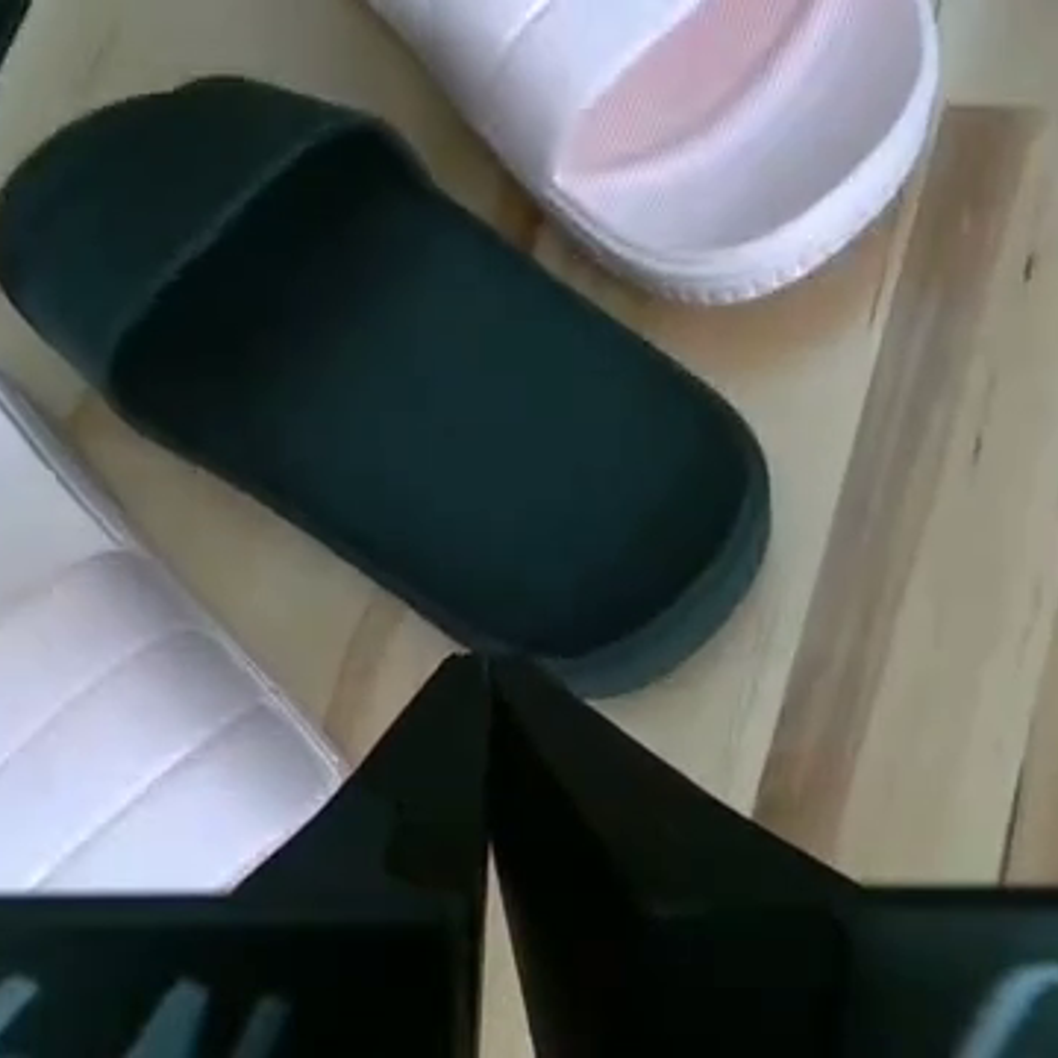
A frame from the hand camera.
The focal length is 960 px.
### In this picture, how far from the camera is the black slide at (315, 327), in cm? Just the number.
23.6

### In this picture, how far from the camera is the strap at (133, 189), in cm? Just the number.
23.2

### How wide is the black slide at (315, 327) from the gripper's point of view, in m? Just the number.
0.084

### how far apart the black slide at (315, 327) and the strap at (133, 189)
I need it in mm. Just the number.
55

